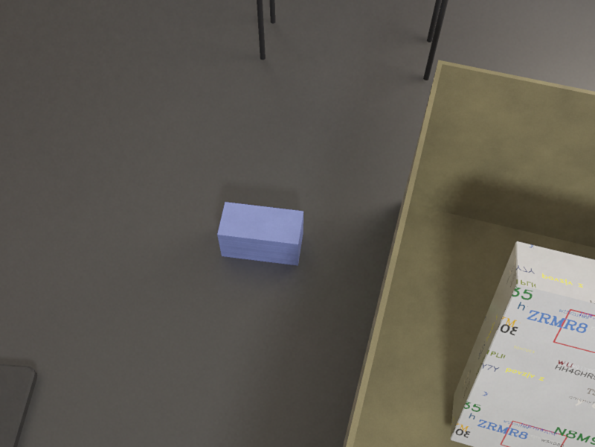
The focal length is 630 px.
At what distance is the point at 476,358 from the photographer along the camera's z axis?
54.5 centimetres

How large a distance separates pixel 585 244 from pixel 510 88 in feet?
0.814

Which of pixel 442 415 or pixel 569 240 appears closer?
pixel 442 415

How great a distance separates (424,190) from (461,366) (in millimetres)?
195

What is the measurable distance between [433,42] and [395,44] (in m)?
0.099

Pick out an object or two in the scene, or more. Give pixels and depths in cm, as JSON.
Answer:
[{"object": "block", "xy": [261, 233], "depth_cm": 66.3}]

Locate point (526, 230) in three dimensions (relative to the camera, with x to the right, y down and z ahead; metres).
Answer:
(0.258, 0.008, 0.715)

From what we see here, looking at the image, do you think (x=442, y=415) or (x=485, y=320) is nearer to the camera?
(x=485, y=320)

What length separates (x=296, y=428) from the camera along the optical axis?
0.603 metres

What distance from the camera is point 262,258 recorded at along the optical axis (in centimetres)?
69.4

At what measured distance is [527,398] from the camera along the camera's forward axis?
521mm

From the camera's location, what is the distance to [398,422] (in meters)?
0.603

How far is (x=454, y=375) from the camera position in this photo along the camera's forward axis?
0.628 m

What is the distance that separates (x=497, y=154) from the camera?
24.67 inches

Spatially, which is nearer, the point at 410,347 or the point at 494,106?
the point at 494,106

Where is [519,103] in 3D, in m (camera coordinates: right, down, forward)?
(0.198, -0.107, 0.564)

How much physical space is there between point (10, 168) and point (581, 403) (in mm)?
662

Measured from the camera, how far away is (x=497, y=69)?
2.806 ft
